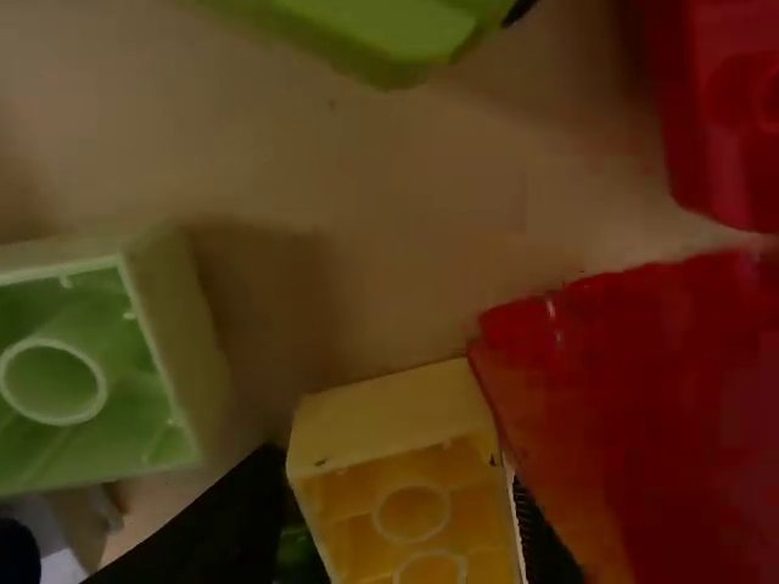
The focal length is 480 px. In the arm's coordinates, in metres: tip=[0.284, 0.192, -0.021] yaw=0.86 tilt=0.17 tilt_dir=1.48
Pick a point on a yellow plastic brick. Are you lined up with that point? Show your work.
Yellow plastic brick: pixel (408, 488)
Going straight down, the gripper lands at: (402, 469)
Error right in the image ≈ -0.001 m
Error up in the image ≈ 0.007 m, after correcting for the viewing angle (in raw pixels, the point is below the landing spot)
Image right, in the arm's axes = (cos(yaw), sin(yaw)) = (cos(0.86), sin(0.86)) = (0.652, 0.758)
Image up, in the arm's axes = (-sin(yaw), cos(yaw)) = (-0.758, 0.652)
Move = error right · image right + error up · image up = -0.001 · (0.652, 0.758) + 0.007 · (-0.758, 0.652) = (-0.006, 0.004) m
Target = tip + move = (0.284, 0.192) + (-0.006, 0.004) = (0.278, 0.196) m
Distance to move = √((-0.006)² + 0.004²) = 0.007 m
Lined up (within 0.02 m)? 0.007 < 0.02, so yes
